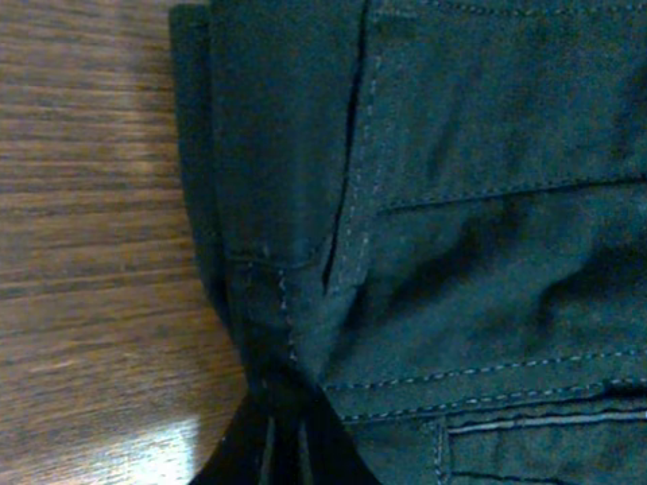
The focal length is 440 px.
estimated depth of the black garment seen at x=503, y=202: 13.5 cm
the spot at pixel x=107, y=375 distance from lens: 8.4 cm
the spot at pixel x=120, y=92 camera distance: 7.8 cm
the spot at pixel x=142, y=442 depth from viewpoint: 8.9 cm
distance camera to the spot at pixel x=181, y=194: 8.6 cm
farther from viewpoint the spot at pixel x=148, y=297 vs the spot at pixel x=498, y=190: the spot at pixel x=498, y=190
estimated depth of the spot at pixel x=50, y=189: 7.5 cm
